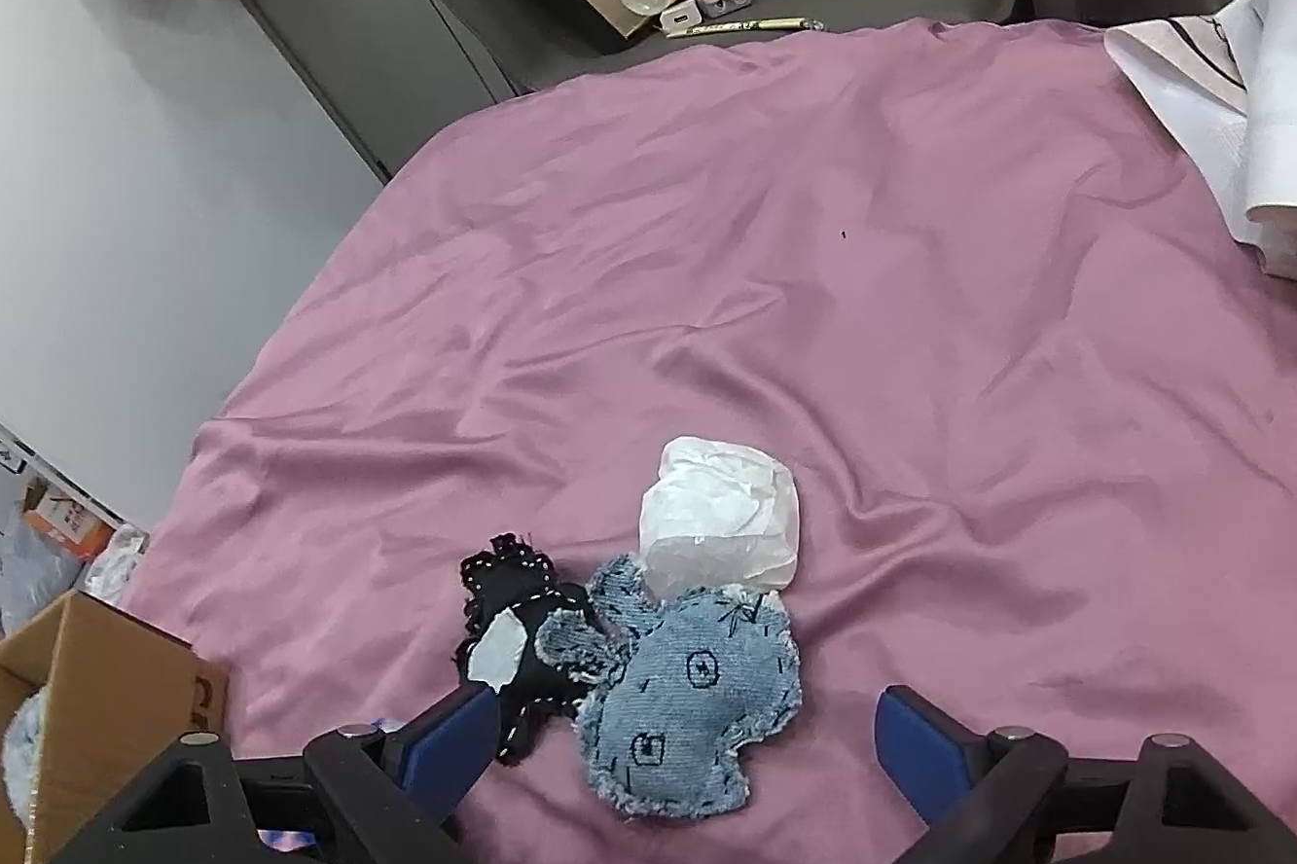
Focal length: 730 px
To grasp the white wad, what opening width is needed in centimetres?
4.5
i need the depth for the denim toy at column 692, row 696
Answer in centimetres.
17.2
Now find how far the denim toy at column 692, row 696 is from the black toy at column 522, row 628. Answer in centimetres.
6.3
